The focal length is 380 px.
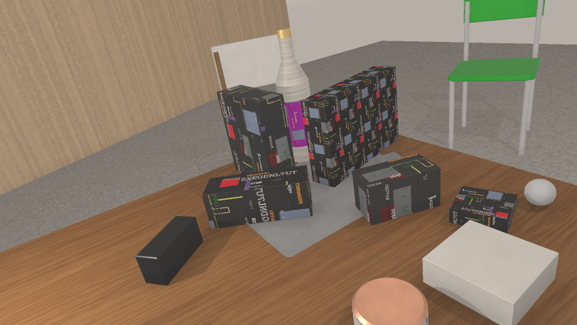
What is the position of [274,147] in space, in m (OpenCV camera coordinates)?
(-0.027, -0.030, 0.746)

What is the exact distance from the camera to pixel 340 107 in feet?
2.396

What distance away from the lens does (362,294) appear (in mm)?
451

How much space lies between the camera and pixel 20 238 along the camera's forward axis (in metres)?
2.242

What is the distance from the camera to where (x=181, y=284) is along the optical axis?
0.574 meters

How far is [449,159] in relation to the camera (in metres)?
0.792

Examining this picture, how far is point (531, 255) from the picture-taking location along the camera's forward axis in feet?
1.488

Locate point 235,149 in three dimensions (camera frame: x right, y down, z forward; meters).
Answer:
(-0.123, -0.029, 0.873)

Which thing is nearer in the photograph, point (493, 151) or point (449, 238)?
point (449, 238)

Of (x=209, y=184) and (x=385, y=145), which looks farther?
(x=385, y=145)

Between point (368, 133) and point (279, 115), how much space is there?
216mm

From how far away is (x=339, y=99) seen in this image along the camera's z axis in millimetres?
723

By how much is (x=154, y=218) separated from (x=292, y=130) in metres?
0.356

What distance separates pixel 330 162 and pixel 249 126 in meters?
0.176

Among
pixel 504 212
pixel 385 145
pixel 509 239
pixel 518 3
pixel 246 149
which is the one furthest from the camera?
pixel 518 3

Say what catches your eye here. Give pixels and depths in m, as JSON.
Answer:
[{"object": "box", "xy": [256, 129], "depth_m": 0.733}, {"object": "block", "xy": [169, 250], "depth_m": 0.581}, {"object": "bottle", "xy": [293, 94], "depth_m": 0.831}]

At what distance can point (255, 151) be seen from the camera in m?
0.778

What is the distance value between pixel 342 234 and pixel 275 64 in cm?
172.1
